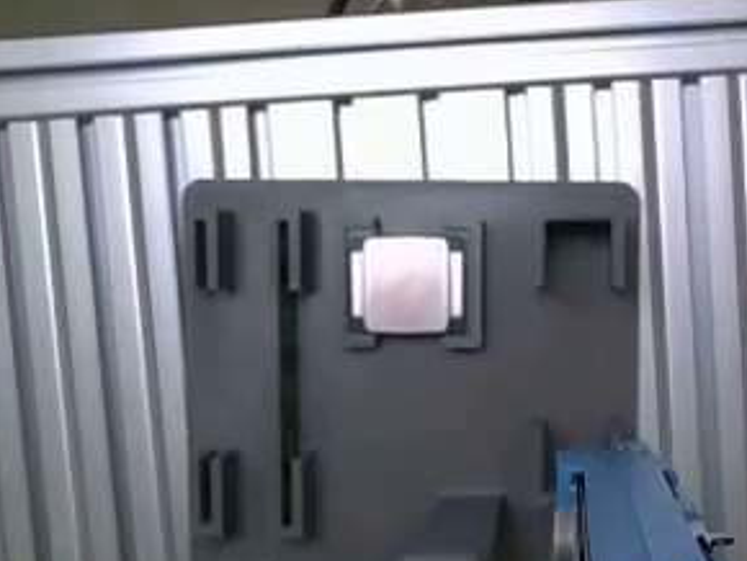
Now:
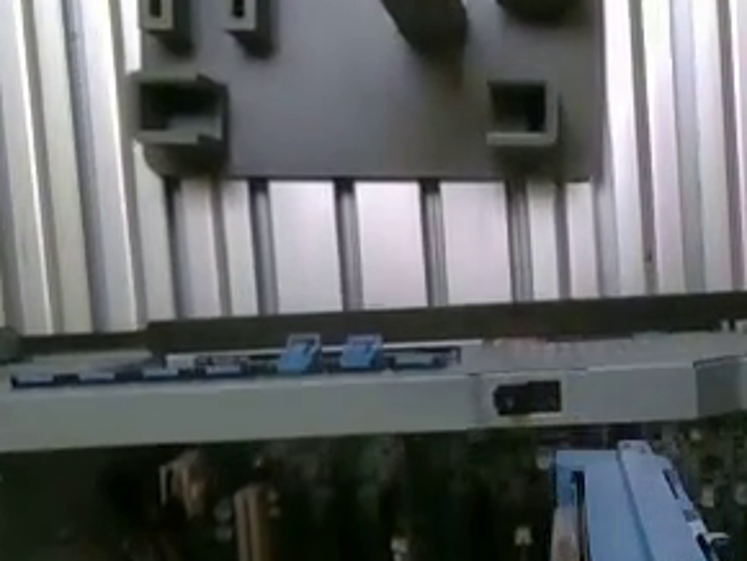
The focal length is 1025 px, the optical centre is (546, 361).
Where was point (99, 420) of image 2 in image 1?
out of view
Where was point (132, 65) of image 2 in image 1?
[182, 541]
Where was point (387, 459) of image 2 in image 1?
out of view
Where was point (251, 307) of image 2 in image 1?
out of view
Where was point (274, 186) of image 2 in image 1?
out of view
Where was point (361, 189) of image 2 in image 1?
out of view
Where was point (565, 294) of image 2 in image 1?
out of view
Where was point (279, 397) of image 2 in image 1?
out of view
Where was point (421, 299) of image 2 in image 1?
out of view
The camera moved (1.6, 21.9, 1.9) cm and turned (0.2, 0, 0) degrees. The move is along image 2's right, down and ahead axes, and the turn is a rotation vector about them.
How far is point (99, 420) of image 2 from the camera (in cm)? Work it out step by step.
Same point in image 1: out of view, so can't triangulate
Estimated depth ≈ 30.0 cm
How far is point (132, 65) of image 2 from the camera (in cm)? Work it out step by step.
Same point in image 1: (182, 541)
Lens distortion: small
Corrected for the turn = (182, 541) rotated by (-0.2, 0, 0) degrees = (182, 545)
Shift in y = 545 - 65 = 480 px
Pixels from centre = 545 - 361 = 184 px
Depth = (focal length × move down - pixels from centre × move ahead) / shift = (1025 × 21.9 - 184 × 1.9) / 480 = (22447.5 - 349.6) / 480 = 22097.9 / 480 = 46.0 cm
